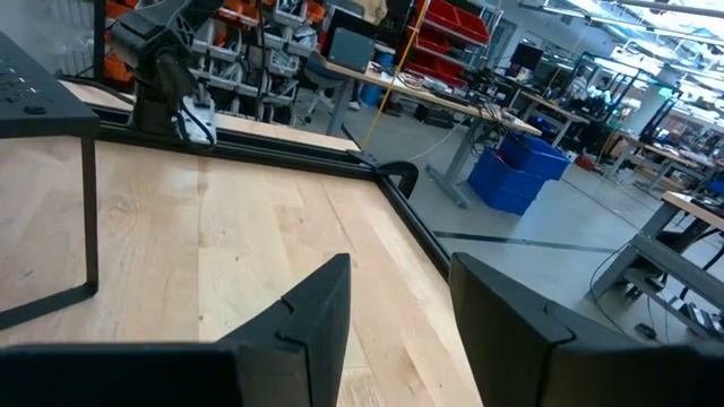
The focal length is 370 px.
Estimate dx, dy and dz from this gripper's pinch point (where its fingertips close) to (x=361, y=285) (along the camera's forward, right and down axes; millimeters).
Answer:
(301, -13, 72)

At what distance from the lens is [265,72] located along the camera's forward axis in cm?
201.9

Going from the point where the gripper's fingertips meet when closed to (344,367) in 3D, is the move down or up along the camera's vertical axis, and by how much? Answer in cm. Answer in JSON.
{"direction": "down", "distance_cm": 12.1}

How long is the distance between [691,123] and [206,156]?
20.122 ft

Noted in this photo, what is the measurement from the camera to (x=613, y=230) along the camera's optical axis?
3.788m

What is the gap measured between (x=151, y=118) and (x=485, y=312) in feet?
1.759

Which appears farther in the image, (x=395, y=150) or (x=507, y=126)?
(x=395, y=150)

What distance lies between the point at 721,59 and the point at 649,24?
918 millimetres

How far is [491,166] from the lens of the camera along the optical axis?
3.140 metres

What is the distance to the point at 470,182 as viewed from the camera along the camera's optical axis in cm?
338.3

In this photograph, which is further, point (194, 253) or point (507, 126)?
point (507, 126)

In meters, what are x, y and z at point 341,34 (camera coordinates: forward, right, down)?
(1.970, -0.122, -0.931)

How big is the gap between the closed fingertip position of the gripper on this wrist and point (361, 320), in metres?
0.274

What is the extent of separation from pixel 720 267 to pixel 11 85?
345.9 centimetres

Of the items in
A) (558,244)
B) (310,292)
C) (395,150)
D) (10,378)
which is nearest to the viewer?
(10,378)

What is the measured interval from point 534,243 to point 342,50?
2.016 m

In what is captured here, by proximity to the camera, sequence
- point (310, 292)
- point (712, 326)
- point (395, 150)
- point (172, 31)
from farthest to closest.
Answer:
point (395, 150)
point (712, 326)
point (172, 31)
point (310, 292)

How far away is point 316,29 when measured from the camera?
2.035 metres

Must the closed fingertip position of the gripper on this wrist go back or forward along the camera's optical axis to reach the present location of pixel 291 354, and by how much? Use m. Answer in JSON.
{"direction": "back", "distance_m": 0.059}

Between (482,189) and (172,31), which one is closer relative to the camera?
(172,31)

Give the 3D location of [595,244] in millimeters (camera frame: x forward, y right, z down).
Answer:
(3247, 2095, 357)

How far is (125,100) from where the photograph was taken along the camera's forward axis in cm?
56.9

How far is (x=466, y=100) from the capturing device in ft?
8.436

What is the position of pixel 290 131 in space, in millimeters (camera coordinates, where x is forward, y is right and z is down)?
(715, -144, -145)

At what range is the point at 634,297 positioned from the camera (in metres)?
2.581

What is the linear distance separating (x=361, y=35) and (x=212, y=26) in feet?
2.560

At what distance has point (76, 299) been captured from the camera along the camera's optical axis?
27.7cm
